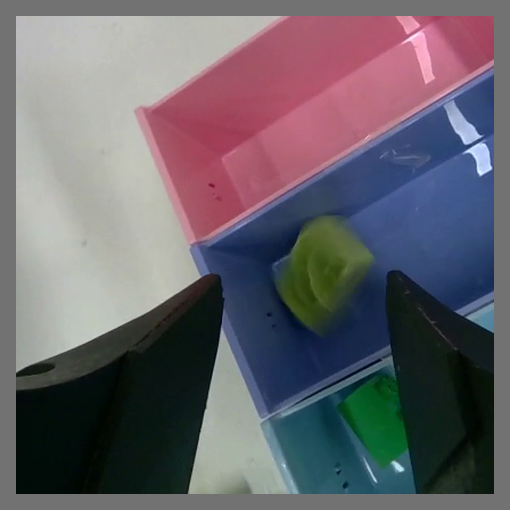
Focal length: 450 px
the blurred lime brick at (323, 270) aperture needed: 3.7 cm.
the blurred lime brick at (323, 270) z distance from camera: 20.7 cm.
